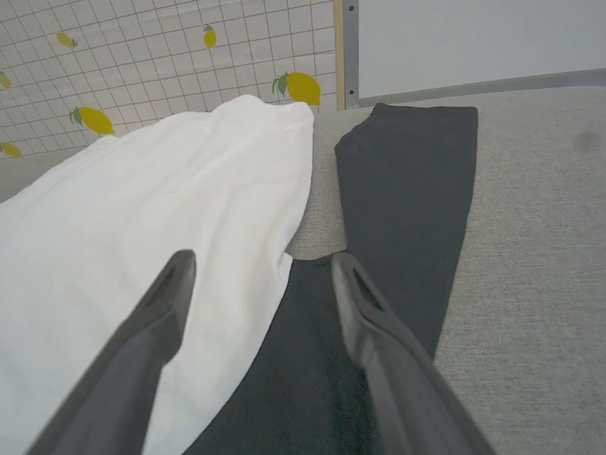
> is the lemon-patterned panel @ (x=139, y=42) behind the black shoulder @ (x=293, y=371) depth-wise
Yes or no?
yes
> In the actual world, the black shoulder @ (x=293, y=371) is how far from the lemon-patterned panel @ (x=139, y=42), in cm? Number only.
88.1
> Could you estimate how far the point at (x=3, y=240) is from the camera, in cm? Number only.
27.7
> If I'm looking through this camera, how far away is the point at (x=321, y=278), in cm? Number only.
21.8
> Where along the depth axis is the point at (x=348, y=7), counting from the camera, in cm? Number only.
91.3
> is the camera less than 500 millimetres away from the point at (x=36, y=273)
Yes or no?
yes
